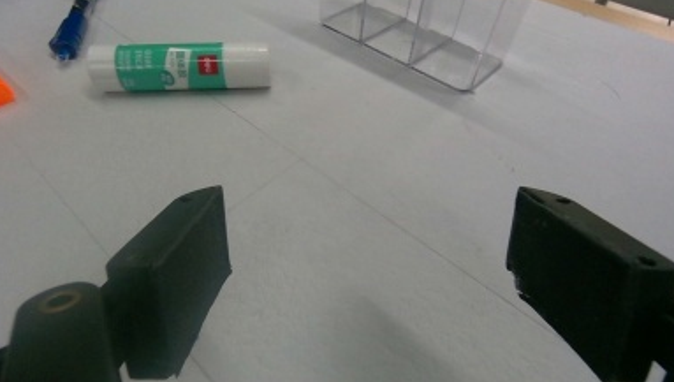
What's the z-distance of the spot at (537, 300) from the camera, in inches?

around 3.4 inches

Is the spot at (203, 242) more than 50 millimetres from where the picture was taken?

yes

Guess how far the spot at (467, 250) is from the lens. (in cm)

around 16.4 centimetres

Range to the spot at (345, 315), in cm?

around 14.2 centimetres

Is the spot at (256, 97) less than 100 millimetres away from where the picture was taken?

no

